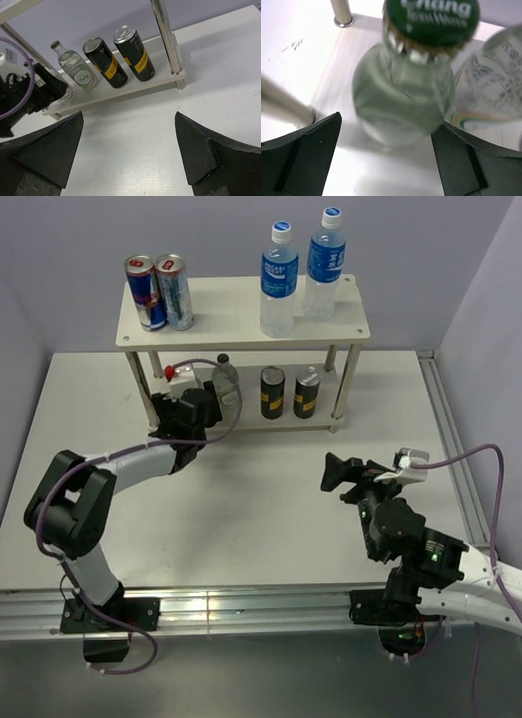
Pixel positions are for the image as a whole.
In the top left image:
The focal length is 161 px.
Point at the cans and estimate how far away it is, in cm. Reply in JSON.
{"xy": [134, 55], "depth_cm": 36.5}
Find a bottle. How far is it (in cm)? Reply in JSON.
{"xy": [75, 70], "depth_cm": 45.3}
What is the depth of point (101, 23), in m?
0.632
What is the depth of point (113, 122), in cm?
48.5
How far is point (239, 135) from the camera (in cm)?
33.1
